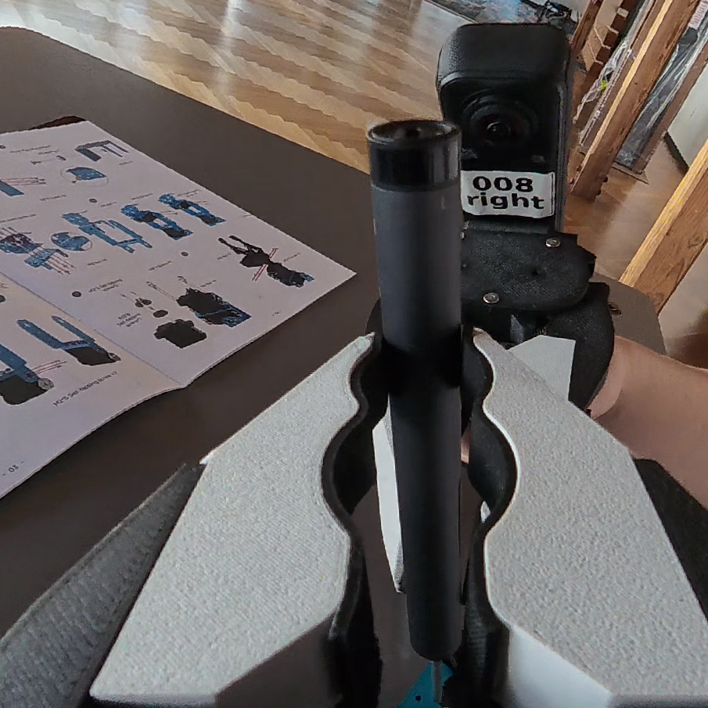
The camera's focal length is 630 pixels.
Q1. Which is the more faraway one, the point at x=322, y=448 or the point at x=142, y=308?
(A) the point at x=142, y=308
(B) the point at x=322, y=448
A1. A

Q2. Which is the closer of the two, the point at x=199, y=84 or the point at x=559, y=637?
(A) the point at x=199, y=84
(B) the point at x=559, y=637
A2. B

Q3. If I'm looking through this camera, how far away is the point at x=327, y=434?
(A) 101 mm
(B) 52 mm
(C) 27 mm
A3. A

Q4. Depth to the point at x=677, y=279, please.
(A) 1514 mm
(B) 2520 mm
A4. B

Q5. Tell me how far into the scene the point at x=530, y=512 sits, measured from the camera.
(A) 82 mm
(B) 43 mm
A5. A

